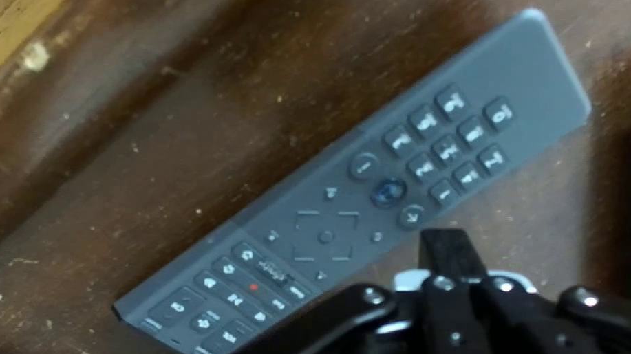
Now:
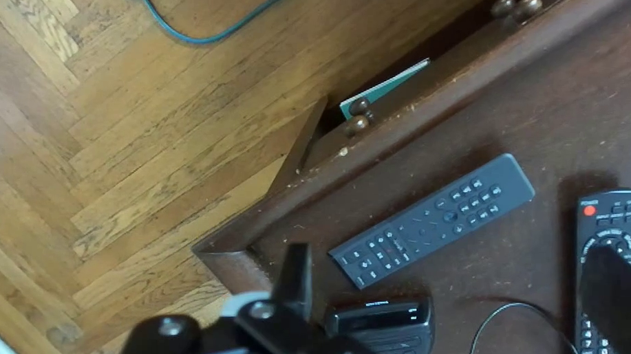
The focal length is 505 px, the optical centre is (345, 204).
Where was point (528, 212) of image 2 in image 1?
[552, 149]
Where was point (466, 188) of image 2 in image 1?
[426, 119]
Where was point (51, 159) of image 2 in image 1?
out of view
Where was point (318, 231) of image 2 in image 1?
[79, 263]
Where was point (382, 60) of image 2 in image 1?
out of view
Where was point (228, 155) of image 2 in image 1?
hidden
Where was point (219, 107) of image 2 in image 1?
out of view
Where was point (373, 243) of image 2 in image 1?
[212, 279]
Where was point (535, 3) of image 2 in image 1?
out of view
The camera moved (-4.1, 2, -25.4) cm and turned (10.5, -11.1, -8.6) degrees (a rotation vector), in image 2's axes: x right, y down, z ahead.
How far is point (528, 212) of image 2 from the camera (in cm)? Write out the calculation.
Match in image 1: (552, 149)
Lens distortion: small
With the camera's turn undone = (552, 149) rotated by (-10.5, 11.1, 8.6) degrees = (678, 284)
Shift in x = 678 - 528 = 150 px
Pixels from centre = 678 - 345 = 333 px
Depth = (focal length * move right - pixels from centre * move ahead) / shift = (505 * (-4.1) - 333 * (-25.4)) / 150 = (-2070.5 - (-8458.2)) / 150 = 6387.7 / 150 = 42.6 cm
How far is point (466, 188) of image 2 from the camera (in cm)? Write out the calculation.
Match in image 1: (426, 119)
Lens distortion: small
With the camera's turn undone = (426, 119) rotated by (-10.5, 11.1, 8.6) degrees = (535, 231)
Shift in x = 535 - 466 = 69 px
Pixels from centre = 535 - 345 = 190 px
Depth = (focal length * move right - pixels from centre * move ahead) / shift = (505 * (-4.1) - 190 * (-25.4)) / 69 = (-2070.5 - (-4826)) / 69 = 2755.5 / 69 = 39.9 cm
